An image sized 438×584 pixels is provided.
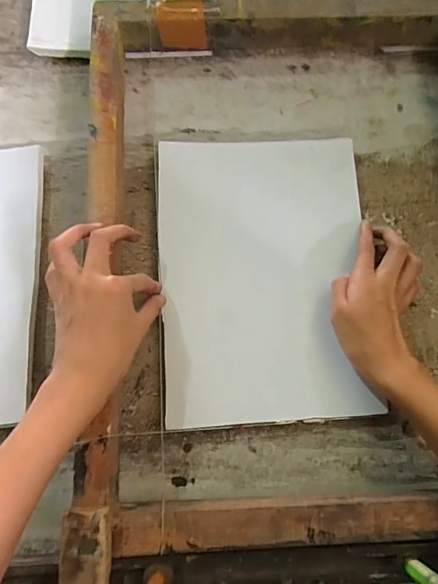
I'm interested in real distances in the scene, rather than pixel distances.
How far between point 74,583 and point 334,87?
0.513 meters

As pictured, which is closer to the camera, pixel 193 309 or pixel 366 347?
pixel 366 347

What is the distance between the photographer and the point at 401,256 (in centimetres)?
37.9

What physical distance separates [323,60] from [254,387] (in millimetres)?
372

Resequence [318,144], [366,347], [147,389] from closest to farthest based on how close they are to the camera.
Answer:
[366,347] < [147,389] < [318,144]

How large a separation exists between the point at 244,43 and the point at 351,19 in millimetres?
113

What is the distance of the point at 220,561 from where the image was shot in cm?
33.1

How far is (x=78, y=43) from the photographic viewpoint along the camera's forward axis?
18.64 inches

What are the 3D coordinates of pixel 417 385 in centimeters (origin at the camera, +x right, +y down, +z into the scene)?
(15.1, 7.1, 32.8)

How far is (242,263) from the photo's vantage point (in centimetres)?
41.1

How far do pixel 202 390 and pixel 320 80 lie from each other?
361 millimetres

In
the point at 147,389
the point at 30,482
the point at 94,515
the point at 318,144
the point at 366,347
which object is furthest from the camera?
the point at 318,144

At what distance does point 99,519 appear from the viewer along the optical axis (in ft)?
0.987

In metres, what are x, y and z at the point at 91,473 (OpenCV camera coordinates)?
(-0.095, 0.135, 0.320)

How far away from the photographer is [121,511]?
320 mm

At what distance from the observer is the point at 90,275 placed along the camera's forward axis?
1.079 feet

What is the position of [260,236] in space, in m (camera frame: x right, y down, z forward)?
(0.041, -0.053, 0.419)

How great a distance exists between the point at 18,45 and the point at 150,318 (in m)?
0.368

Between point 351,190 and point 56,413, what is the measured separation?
0.331 m

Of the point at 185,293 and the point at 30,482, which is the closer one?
the point at 30,482

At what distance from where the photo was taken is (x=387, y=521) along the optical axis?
318 millimetres

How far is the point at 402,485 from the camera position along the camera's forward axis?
1.206 ft

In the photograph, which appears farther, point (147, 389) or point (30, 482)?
point (147, 389)
